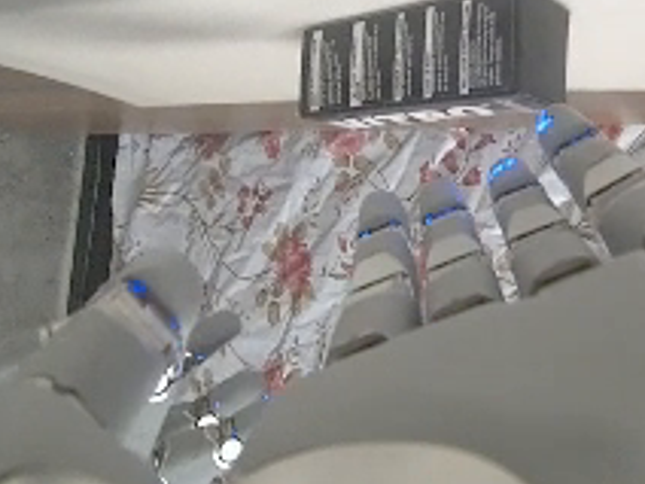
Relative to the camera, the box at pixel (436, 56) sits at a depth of 0.282 m.
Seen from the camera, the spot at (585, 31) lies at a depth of 0.301 m.
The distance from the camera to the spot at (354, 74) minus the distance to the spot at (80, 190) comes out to -0.718 m.
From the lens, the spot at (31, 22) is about 0.384 m away.
